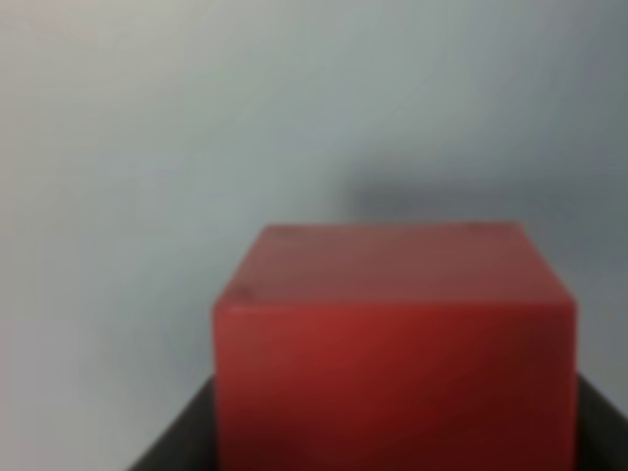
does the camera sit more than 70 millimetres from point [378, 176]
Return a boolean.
true
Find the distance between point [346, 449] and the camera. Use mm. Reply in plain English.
Depth: 102 millimetres.
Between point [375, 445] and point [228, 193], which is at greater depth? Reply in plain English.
It would be point [228, 193].
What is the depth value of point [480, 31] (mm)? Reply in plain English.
It's about 149 millimetres away.
